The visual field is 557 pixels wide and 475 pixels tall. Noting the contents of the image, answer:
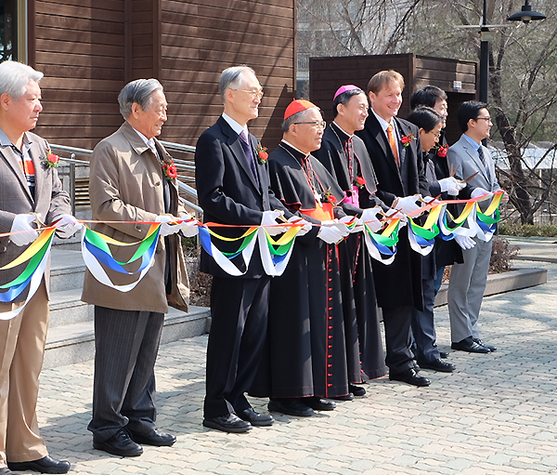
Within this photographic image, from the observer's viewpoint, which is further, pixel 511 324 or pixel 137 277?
pixel 511 324

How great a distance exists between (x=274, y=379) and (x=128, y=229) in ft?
5.09

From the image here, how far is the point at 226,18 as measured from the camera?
14047mm

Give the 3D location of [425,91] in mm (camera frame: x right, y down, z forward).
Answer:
(1265, -1253, 7625)

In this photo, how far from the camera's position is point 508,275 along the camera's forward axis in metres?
11.6

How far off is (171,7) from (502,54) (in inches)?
566

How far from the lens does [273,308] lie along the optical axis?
19.0ft

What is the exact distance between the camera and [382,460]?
4.89 meters

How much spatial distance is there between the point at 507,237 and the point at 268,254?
14719 mm

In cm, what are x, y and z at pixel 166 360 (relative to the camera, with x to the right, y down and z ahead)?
(-93, 102, 738)

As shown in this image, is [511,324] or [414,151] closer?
[414,151]

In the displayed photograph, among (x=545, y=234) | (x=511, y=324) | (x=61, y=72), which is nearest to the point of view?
(x=511, y=324)

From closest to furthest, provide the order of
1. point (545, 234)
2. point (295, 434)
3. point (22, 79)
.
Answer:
point (22, 79), point (295, 434), point (545, 234)

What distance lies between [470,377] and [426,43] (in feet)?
65.3

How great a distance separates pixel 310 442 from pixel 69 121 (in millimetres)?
8118

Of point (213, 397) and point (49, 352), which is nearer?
point (213, 397)

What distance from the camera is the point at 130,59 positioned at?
12875 millimetres

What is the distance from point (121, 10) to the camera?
12.7m

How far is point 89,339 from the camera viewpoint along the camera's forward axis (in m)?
7.23

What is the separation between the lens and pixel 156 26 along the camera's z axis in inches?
502

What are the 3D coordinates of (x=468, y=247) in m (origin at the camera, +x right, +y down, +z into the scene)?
(1.64, 0.09, 7.64)

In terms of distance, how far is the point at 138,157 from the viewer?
5.00 meters

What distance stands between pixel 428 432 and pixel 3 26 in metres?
8.64
